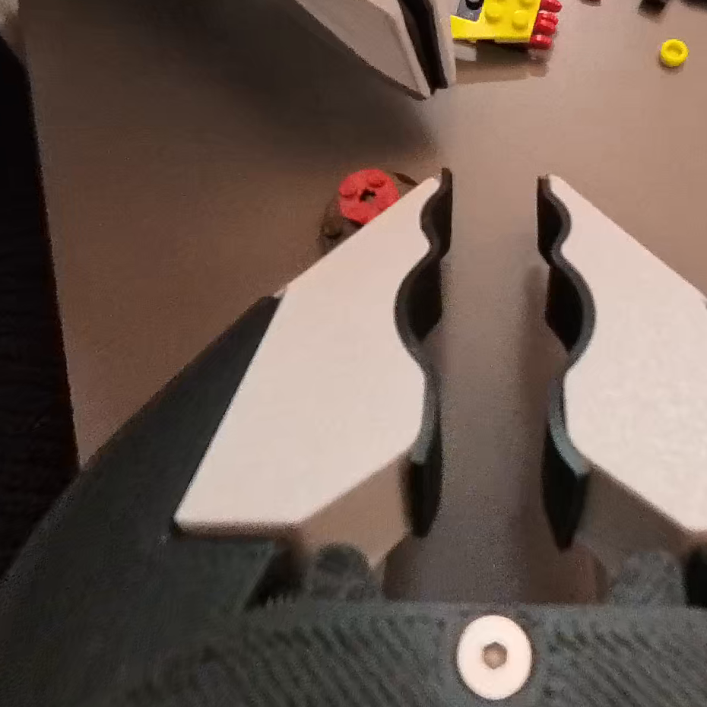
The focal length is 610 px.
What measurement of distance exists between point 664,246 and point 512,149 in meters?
0.051

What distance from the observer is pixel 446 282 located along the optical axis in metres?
0.165

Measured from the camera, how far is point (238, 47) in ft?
0.599

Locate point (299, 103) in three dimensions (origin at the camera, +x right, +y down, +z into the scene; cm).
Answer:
(-1.6, -7.5, 17.8)

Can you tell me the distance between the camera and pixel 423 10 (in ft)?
0.431

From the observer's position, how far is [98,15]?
19.2 centimetres

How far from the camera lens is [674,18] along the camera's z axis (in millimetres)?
156

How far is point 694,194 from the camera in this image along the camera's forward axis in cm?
15.2

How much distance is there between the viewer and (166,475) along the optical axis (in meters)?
0.079

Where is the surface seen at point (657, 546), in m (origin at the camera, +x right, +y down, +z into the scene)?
(0.033, 0.020, 0.065)

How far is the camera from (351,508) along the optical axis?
7.2 cm

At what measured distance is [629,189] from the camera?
0.156 m

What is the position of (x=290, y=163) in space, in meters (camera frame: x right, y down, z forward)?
(-0.017, -0.056, 0.176)
